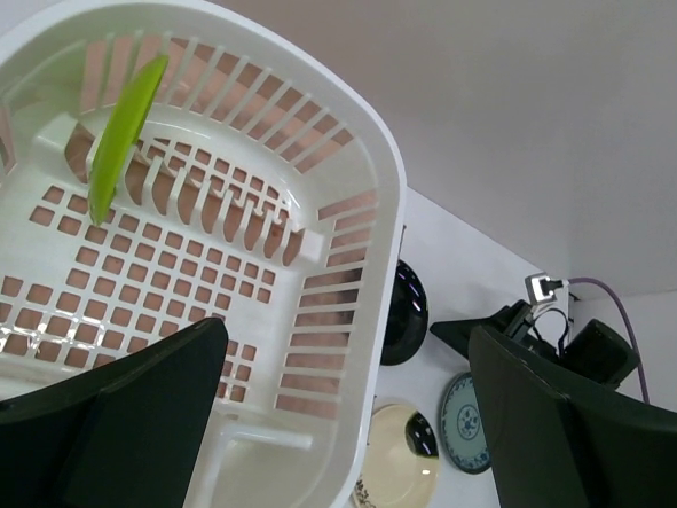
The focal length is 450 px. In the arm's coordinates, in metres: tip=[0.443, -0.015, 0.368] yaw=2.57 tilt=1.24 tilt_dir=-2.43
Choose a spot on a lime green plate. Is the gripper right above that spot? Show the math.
Lime green plate: at (130, 114)
Where the gripper would land: (123, 369)
Gap right in the image ≈ -0.047 m
Gap up in the image ≈ 0.165 m
Image right, in the arm's axes = (cos(yaw), sin(yaw)) = (cos(2.57), sin(2.57)) = (-0.841, 0.541)
Image up, in the arm's axes = (-sin(yaw), cos(yaw)) = (-0.541, -0.841)
Move = gap right × image right + gap up × image up = -0.047 × (-0.841, 0.541) + 0.165 × (-0.541, -0.841) = (-0.050, -0.164) m
Goal = tip + move = (0.443, -0.015) + (-0.050, -0.164) = (0.393, -0.179) m
Distance to move = √((-0.050)² + (-0.164)²) = 0.171 m
Lined up (within 0.02 m)? 0.171 ≥ 0.02, so no
